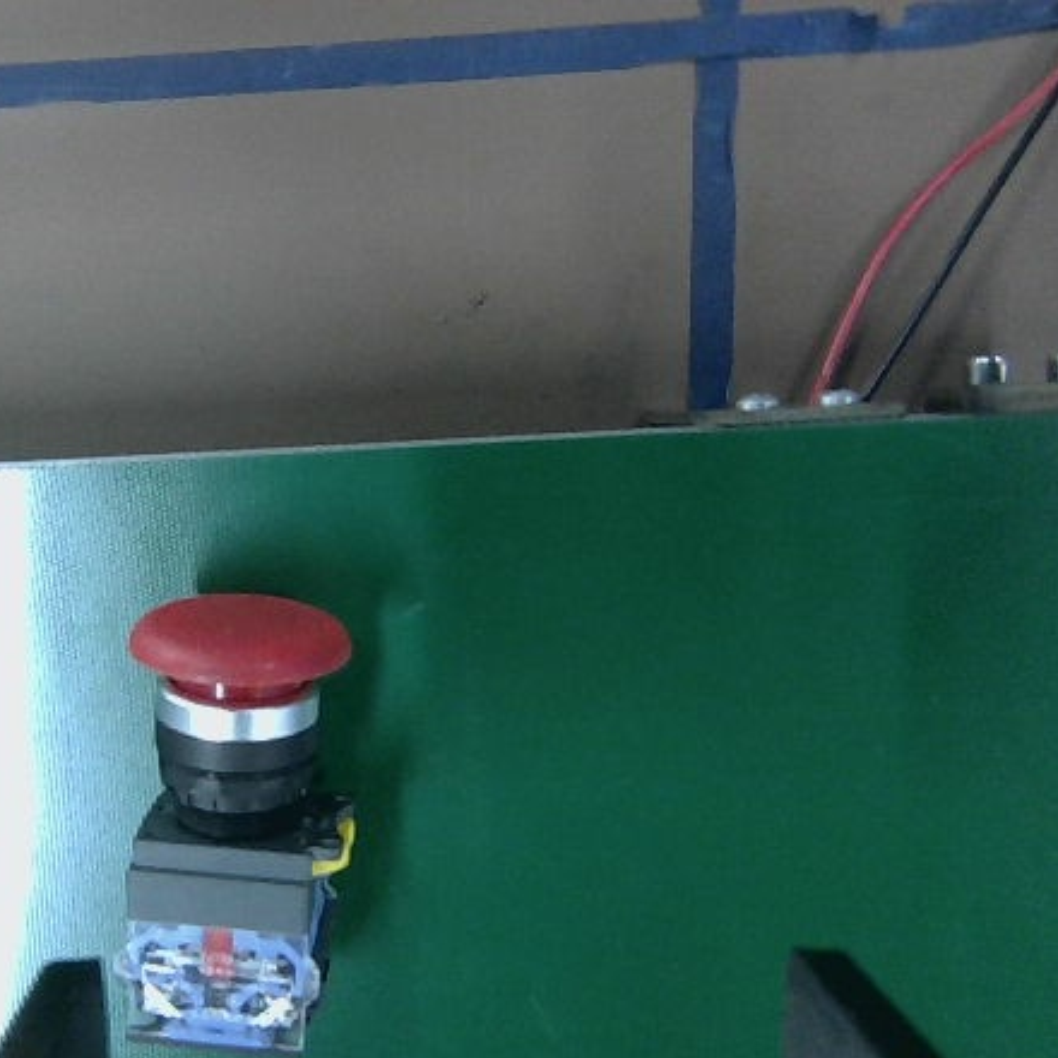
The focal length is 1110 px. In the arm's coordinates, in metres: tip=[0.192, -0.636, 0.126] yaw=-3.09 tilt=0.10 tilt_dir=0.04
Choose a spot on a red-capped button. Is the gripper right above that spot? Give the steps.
Red-capped button: at (224, 648)
Where the gripper would land: (450, 849)
Gap right in the image ≈ -0.038 m
Gap up in the image ≈ 0.045 m
Image right, in the arm's axes = (cos(yaw), sin(yaw)) = (cos(-3.09), sin(-3.09)) = (-0.999, -0.052)
Image up, in the arm's axes = (-sin(yaw), cos(yaw)) = (0.052, -0.999)
Move = gap right · image right + gap up · image up = -0.038 · (-0.999, -0.052) + 0.045 · (0.052, -0.999) = (0.040, -0.043) m
Target = tip + move = (0.192, -0.636) + (0.040, -0.043) = (0.232, -0.679) m
Distance to move = √(0.040² + (-0.043)²) = 0.059 m
Lined up (within 0.02 m)? 0.059 ≥ 0.02, so no
